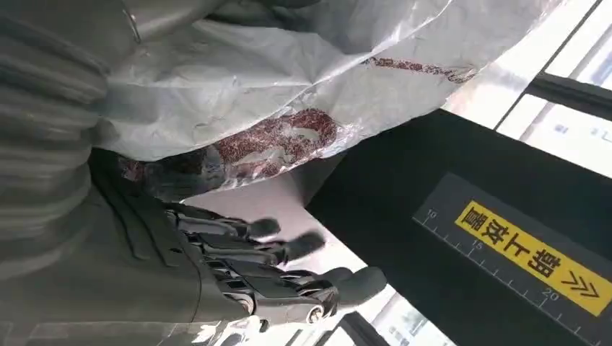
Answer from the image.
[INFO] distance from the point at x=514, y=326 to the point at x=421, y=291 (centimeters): 5.7
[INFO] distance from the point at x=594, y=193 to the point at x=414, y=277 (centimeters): 12.7
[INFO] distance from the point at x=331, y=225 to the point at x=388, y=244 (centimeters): 5.6
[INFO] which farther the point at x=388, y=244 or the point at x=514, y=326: point at x=388, y=244
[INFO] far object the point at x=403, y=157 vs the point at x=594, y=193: point at x=403, y=157
